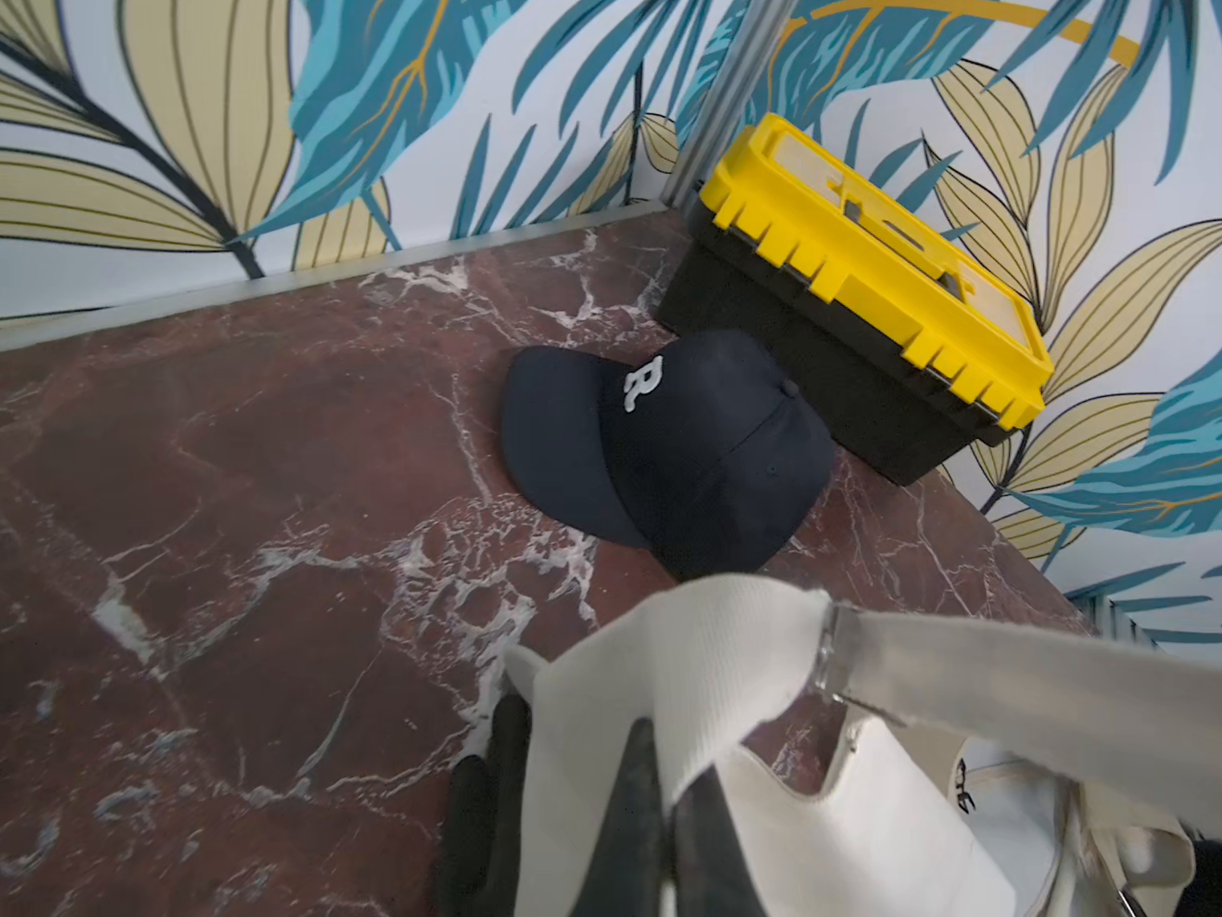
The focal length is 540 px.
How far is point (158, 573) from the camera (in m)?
0.257
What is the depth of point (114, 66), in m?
0.267
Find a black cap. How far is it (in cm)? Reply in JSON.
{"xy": [674, 456], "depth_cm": 36.0}
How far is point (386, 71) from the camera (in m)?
0.368
